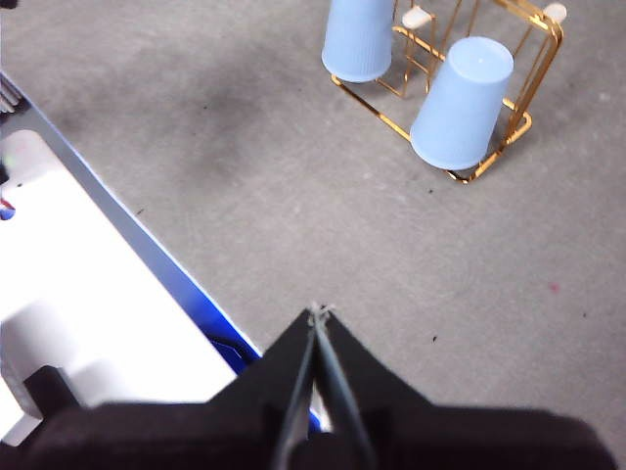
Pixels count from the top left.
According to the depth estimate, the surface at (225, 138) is 53.8 cm from the camera.
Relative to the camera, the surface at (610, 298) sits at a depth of 44.0 cm.
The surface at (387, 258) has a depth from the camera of 46.6 cm.
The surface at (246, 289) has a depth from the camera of 45.7 cm.
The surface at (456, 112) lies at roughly 40.1 cm from the camera.
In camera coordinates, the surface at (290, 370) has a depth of 9.1 cm.
